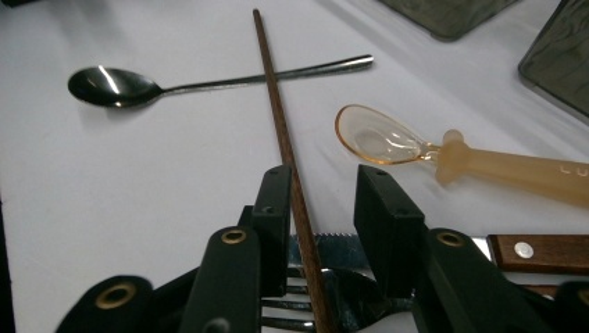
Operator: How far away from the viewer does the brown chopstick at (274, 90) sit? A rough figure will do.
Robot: 0.18 metres.
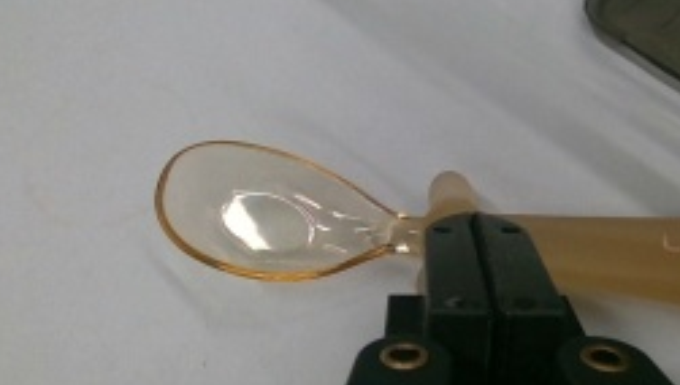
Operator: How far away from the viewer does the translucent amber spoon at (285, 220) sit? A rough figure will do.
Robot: 0.12 metres.
